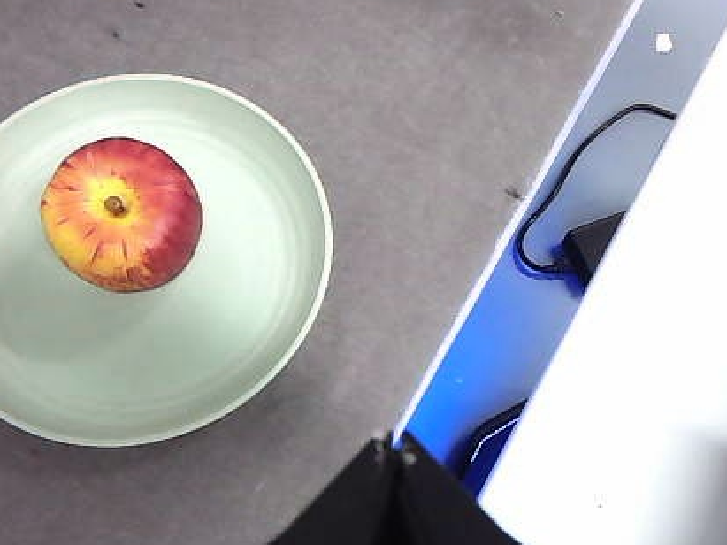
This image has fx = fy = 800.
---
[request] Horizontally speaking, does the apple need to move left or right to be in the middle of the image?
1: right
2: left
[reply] 1: right
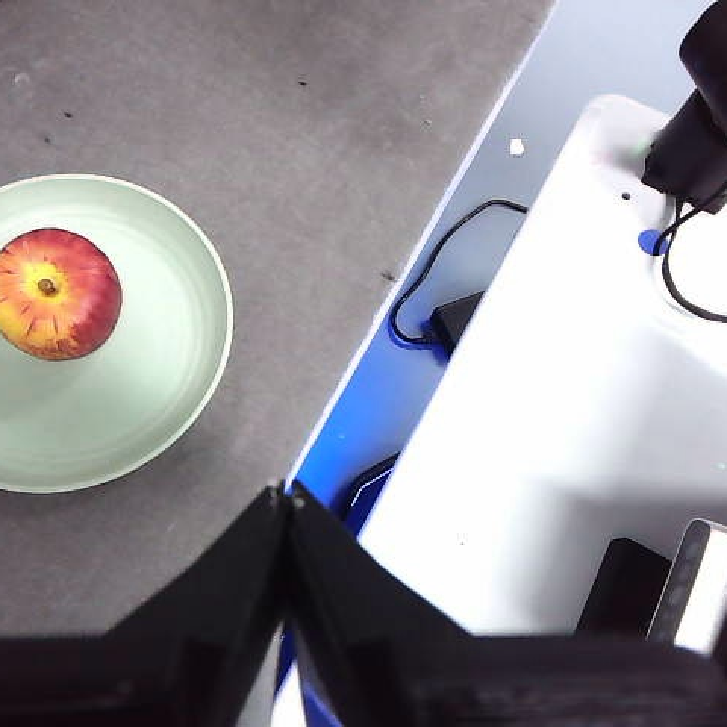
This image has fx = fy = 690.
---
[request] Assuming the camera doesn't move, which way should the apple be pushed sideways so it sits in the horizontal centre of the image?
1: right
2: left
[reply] 1: right
